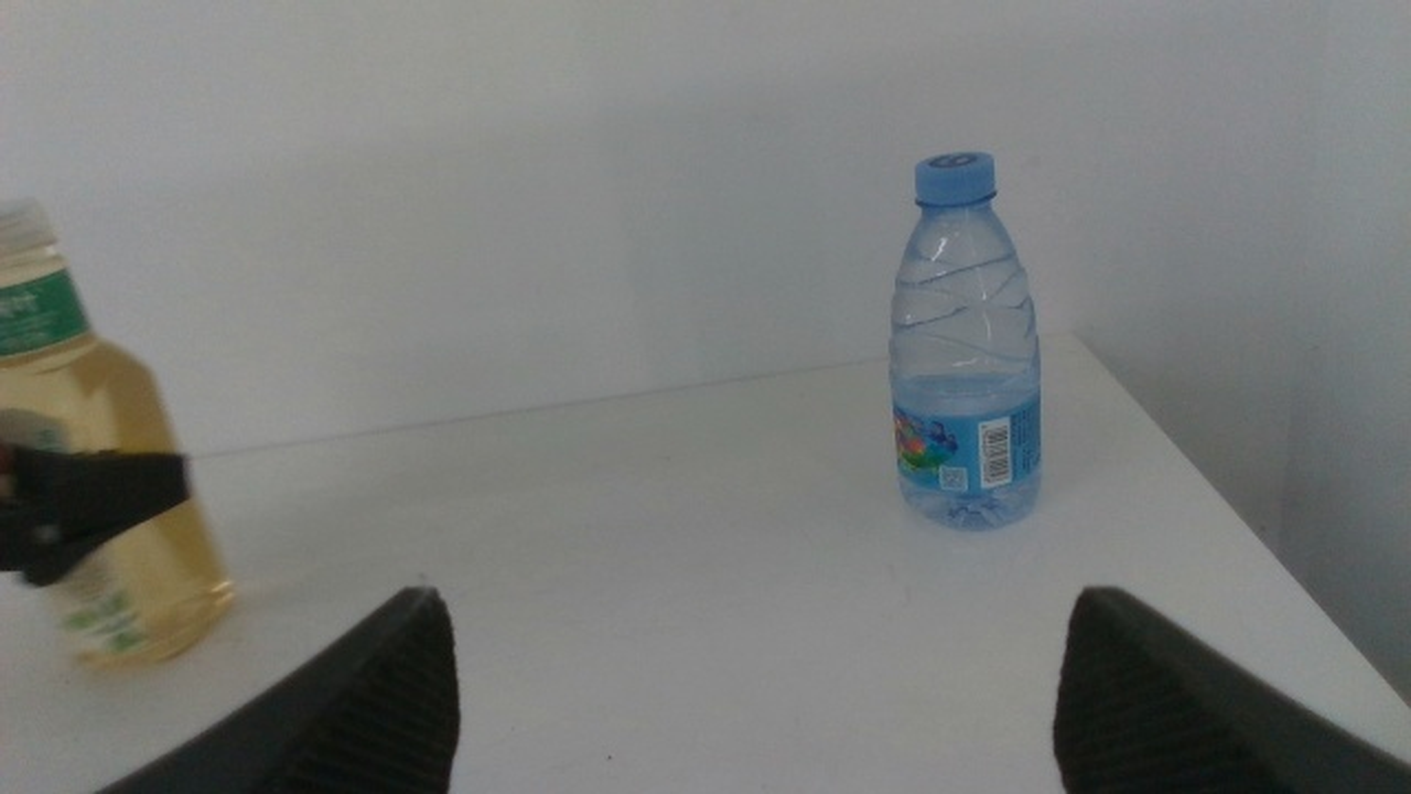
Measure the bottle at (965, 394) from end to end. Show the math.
Actual size: about 16.4 cm
Edges: (965, 153), (965, 528)
Apparent size = 528 - 153 = 375 px
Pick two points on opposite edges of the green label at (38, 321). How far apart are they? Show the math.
Actual size: about 2.5 cm
Edges: (27, 283), (45, 344)
Apparent size = sqrt((45 - 27)^2 + (344 - 283)^2) = 64 px
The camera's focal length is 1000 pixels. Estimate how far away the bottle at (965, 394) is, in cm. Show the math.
Depth = focal length * actual size / apparent size = 1000 * 16.4 / 375 = 43.7 cm
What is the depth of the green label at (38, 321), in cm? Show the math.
Depth = focal length * actual size / apparent size = 1000 * 2.5 / 64 = 39.1 cm
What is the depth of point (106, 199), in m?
0.597
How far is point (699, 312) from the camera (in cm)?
62.9
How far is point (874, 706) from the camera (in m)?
0.367
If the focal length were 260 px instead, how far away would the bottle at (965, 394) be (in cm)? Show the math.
Depth = focal length * actual size / apparent size = 260 * 16.4 / 375 = 11.4 cm
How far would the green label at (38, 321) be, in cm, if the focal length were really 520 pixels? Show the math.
Depth = focal length * actual size / apparent size = 520 * 2.5 / 64 = 20.3 cm
